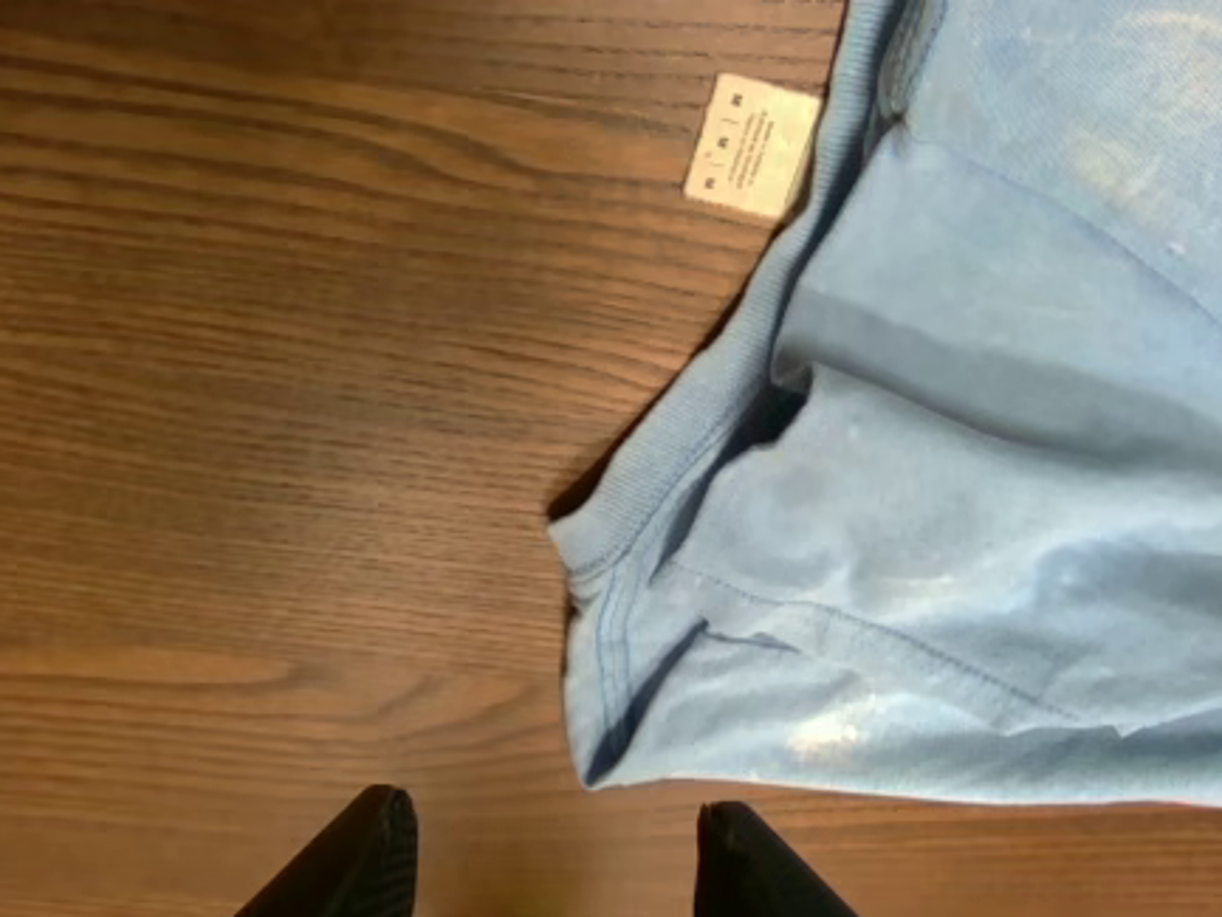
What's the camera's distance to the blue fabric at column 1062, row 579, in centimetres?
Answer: 26.2 centimetres
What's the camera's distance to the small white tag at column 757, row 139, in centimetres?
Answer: 19.7 centimetres
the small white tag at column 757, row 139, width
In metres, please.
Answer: 0.024 metres
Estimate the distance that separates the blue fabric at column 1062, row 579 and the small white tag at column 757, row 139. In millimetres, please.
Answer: 157 millimetres
